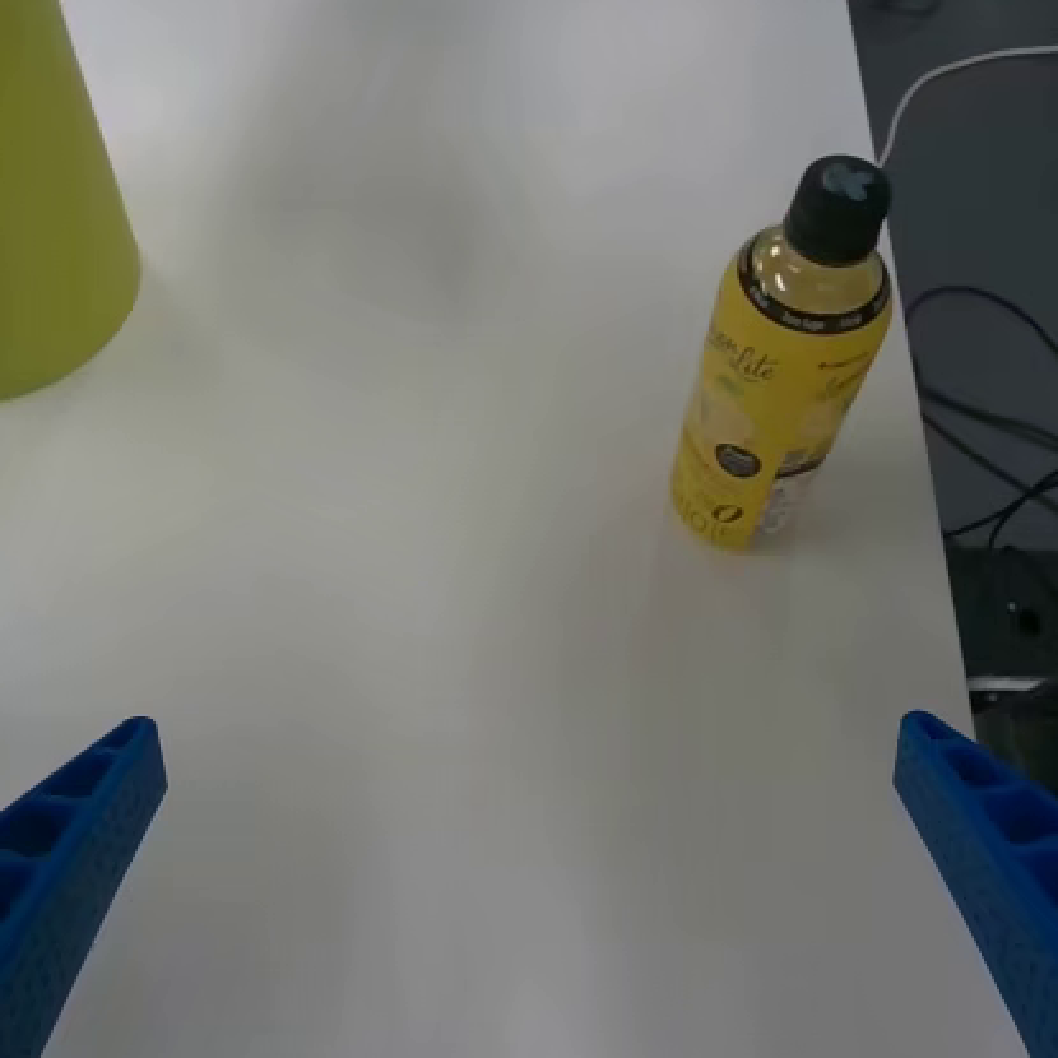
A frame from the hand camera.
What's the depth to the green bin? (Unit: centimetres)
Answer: roughly 42.4cm
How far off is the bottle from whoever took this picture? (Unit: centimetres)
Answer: roughly 34.7cm
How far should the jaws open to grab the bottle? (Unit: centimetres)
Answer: roughly 5.8cm
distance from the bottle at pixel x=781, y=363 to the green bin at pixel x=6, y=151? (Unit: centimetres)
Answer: roughly 33.5cm
